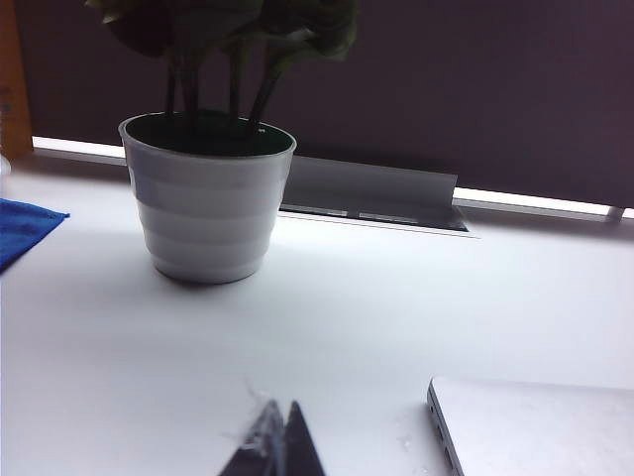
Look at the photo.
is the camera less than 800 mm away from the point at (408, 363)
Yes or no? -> Yes
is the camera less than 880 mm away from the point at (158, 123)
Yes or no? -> Yes
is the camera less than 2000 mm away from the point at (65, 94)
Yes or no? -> Yes
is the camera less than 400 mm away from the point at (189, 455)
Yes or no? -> Yes
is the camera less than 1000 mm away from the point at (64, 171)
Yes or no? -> Yes
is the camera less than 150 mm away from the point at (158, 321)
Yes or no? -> No
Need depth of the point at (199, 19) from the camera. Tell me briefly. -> I'd estimate 312 mm.
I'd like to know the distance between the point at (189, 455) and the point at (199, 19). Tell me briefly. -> Roughly 282 mm in a straight line.
